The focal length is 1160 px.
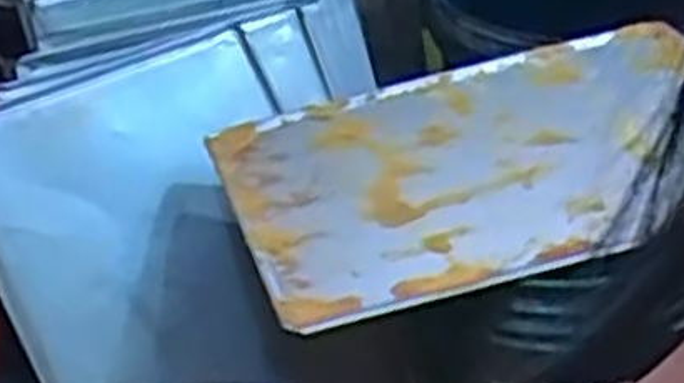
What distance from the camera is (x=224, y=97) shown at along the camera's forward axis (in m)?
1.09

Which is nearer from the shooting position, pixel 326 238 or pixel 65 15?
pixel 326 238

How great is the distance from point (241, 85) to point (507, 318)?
0.41 metres

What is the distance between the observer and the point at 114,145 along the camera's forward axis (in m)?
1.05

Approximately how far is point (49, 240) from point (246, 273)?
0.19 meters

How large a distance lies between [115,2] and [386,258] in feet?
1.46

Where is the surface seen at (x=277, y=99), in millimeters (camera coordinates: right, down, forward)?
(-62, -89, 1116)

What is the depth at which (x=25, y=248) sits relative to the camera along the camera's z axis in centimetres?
98.0

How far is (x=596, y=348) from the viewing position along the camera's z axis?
2.771ft

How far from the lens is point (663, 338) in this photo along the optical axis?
86.1 centimetres

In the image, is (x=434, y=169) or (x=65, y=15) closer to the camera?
(x=434, y=169)

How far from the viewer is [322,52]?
1.15 m

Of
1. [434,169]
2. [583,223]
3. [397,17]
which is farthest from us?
[397,17]

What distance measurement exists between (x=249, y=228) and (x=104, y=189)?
20.2 cm

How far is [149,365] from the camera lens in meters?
1.05

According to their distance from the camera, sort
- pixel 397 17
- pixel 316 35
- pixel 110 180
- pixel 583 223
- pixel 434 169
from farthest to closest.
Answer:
pixel 397 17 → pixel 316 35 → pixel 110 180 → pixel 434 169 → pixel 583 223

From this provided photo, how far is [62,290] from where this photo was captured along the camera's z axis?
1002mm

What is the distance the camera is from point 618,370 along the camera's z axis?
85.7cm

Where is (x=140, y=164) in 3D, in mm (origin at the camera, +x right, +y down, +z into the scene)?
(-184, -25, 1058)

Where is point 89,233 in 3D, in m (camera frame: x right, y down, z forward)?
(-0.223, 0.038, 1.020)

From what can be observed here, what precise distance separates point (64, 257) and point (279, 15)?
1.063 ft

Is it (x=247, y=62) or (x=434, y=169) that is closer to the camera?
(x=434, y=169)
